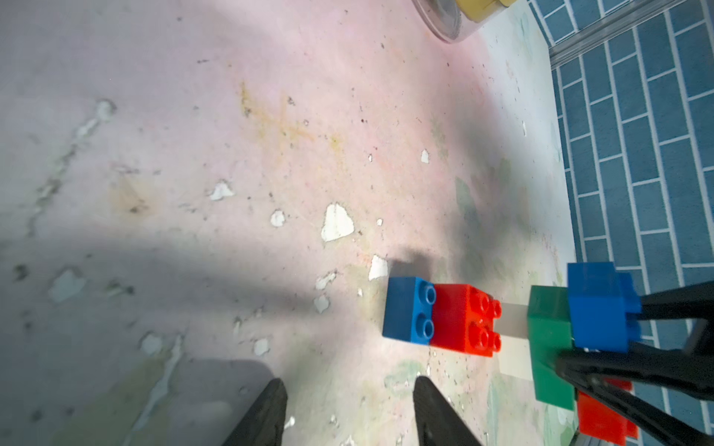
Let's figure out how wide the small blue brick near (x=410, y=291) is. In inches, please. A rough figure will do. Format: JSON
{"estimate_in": 1}

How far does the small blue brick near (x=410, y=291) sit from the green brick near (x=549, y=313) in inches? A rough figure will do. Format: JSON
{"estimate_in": 3}

